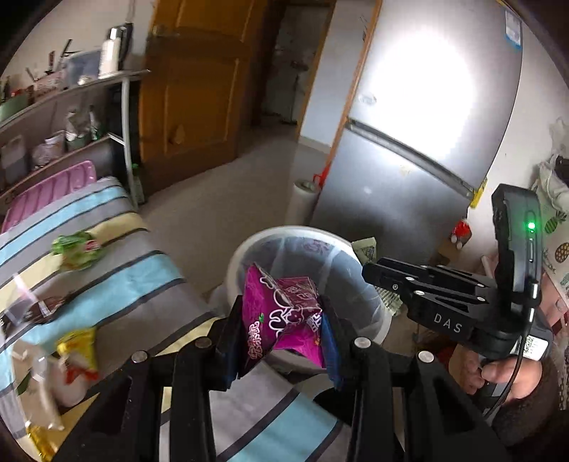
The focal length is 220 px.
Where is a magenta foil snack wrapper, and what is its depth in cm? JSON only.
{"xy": [281, 310], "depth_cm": 9.0}
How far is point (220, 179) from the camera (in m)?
1.376
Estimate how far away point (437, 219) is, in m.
0.558
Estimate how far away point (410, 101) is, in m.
0.442
